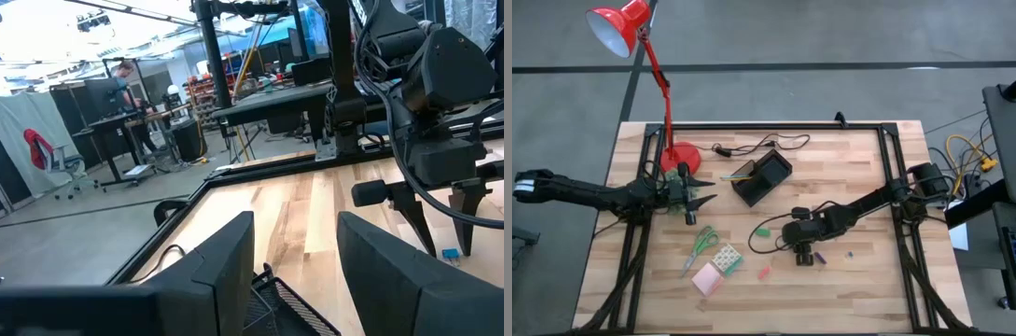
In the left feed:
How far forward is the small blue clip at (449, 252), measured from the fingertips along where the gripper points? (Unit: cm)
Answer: 19.6 cm
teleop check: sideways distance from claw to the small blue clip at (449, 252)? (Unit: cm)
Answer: right 19.7 cm
